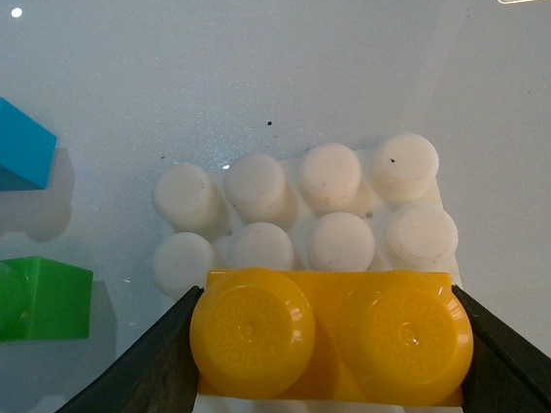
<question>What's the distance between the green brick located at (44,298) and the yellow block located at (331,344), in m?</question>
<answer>around 0.119 meters</answer>
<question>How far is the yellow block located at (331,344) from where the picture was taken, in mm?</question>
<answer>around 84 millimeters</answer>
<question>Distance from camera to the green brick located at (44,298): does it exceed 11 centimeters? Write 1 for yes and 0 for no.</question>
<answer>1</answer>
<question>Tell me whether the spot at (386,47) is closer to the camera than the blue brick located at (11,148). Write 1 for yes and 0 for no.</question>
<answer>0</answer>
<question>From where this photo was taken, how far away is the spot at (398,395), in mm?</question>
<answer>around 73 millimeters</answer>
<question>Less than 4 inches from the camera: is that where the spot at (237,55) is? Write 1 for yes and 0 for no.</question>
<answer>0</answer>
